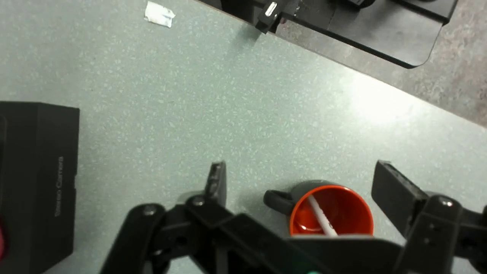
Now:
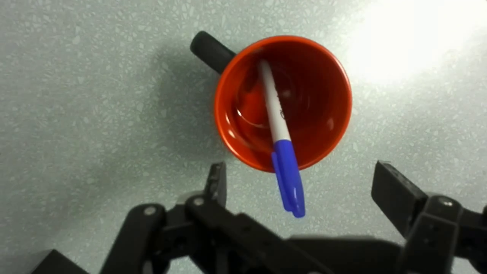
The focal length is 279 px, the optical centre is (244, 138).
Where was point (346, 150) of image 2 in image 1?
[384, 226]
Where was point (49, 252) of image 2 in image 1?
out of view
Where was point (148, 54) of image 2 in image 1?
[234, 203]
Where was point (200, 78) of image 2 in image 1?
[269, 207]
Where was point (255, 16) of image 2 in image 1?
[292, 160]
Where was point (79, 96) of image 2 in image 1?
hidden
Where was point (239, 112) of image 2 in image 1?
[302, 225]
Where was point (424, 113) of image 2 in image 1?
[427, 184]
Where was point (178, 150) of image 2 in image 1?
hidden
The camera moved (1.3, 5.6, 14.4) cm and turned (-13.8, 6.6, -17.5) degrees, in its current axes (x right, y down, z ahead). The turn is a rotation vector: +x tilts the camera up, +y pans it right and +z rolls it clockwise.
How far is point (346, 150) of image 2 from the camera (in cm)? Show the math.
In image 1: (384, 226)
Lens distortion: small
Without the rotation = (384, 226) rotated by (13.8, -6.6, 17.5) degrees = (320, 184)
Parallax in y = 184 − 150 = 34 px
Pixels from centre = 184 − 138 = 46 px
Depth = (focal length × move down − pixels from centre × move ahead) / parallax = (279 × 5.6 − 46 × 14.4) / 34 = (1562.4 − 662.4) / 34 = 900 / 34 = 26.5 cm
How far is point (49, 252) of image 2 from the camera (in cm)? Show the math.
In image 1: out of view, so can't triangulate
Depth ≈ 29.2 cm
